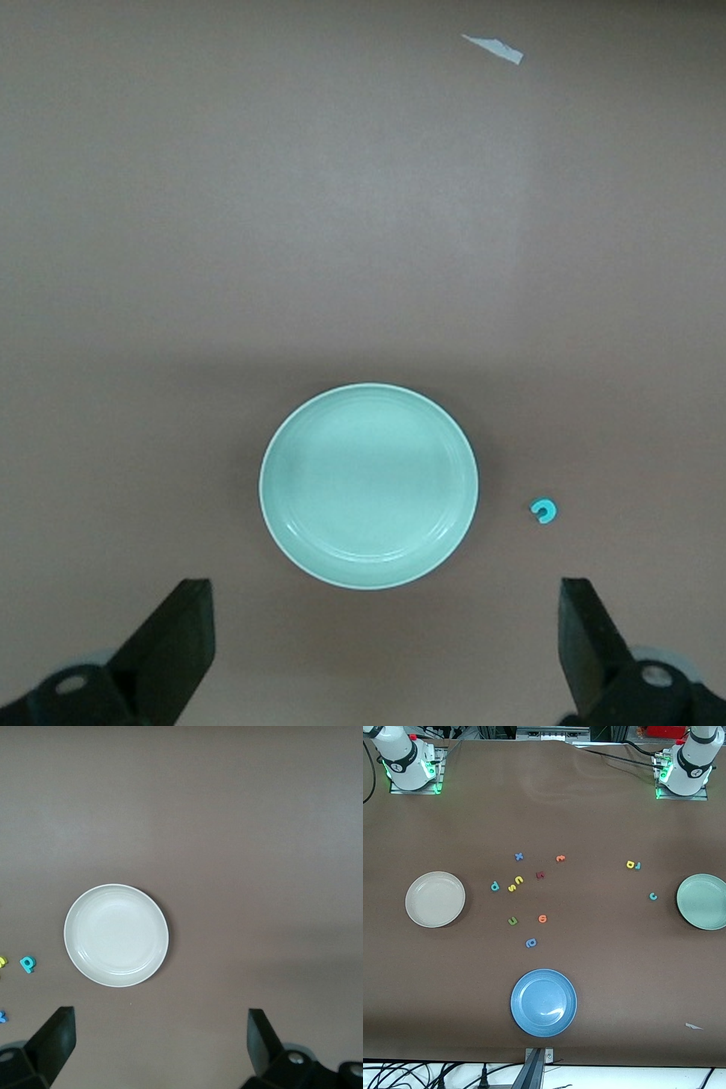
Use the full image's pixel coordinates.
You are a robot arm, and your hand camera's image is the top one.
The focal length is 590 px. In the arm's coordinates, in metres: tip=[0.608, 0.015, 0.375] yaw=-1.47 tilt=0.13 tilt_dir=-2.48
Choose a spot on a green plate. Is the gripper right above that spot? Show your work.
Green plate: pixel (366, 485)
Where the gripper would land: (384, 355)
Gap right in the picture ≈ -0.021 m
Gap up in the picture ≈ -0.120 m
Picture right, in the arm's axes = (cos(yaw), sin(yaw)) = (cos(-1.47), sin(-1.47)) = (0.101, -0.995)
Picture up, in the arm's axes = (-sin(yaw), cos(yaw)) = (0.995, 0.101)
Move = gap right · picture right + gap up · picture up = -0.021 · (0.101, -0.995) + (-0.120) · (0.995, 0.101) = (-0.122, 0.009) m
Target = tip + move = (0.608, 0.015) + (-0.122, 0.009) = (0.486, 0.024) m
Distance to move = √((-0.122)² + 0.009²) = 0.122 m
Lined up (within 0.02 m)? 0.122 ≥ 0.02, so no
